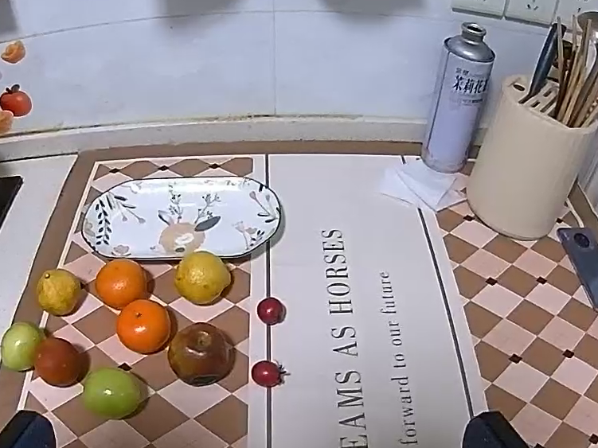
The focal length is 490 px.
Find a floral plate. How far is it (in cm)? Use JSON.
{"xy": [149, 220], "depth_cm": 68.2}
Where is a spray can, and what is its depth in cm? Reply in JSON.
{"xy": [467, 58], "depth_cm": 59.2}
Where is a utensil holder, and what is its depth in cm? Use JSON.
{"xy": [529, 158], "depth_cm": 55.2}
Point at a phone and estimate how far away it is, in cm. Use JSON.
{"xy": [596, 274], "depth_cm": 59.2}
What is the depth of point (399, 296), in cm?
59.5
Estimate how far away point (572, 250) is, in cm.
62.5
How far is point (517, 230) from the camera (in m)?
0.636
